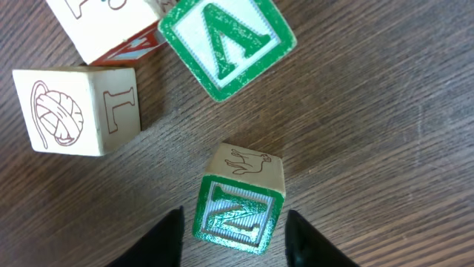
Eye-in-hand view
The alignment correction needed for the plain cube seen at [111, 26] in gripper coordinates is 0.04 m left and 0.07 m up.
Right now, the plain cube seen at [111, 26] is 0.08 m from the gripper tips.
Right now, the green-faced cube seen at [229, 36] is 0.07 m from the gripper tips.
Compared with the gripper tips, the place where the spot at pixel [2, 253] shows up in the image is lower.
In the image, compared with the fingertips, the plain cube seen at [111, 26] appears higher.
